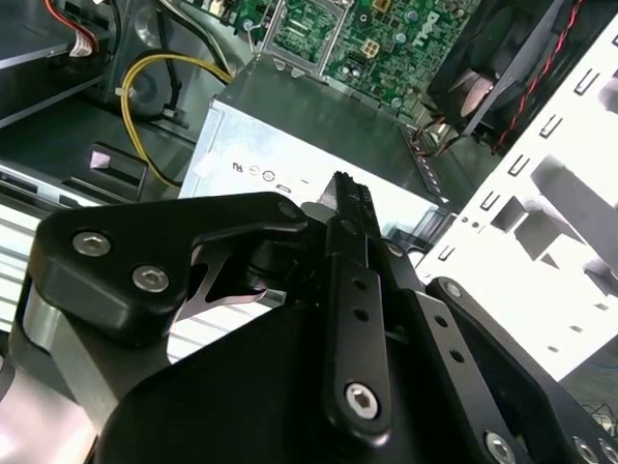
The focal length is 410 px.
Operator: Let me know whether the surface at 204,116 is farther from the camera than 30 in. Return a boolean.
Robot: false
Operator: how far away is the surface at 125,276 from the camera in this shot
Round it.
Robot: 3 in or so.
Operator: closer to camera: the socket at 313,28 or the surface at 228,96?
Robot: Pretty sure it's the surface at 228,96.
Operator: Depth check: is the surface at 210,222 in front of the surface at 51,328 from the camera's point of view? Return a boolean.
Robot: false
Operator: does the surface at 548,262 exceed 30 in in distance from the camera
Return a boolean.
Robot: false
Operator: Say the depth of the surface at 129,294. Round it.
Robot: It's 3 in away.
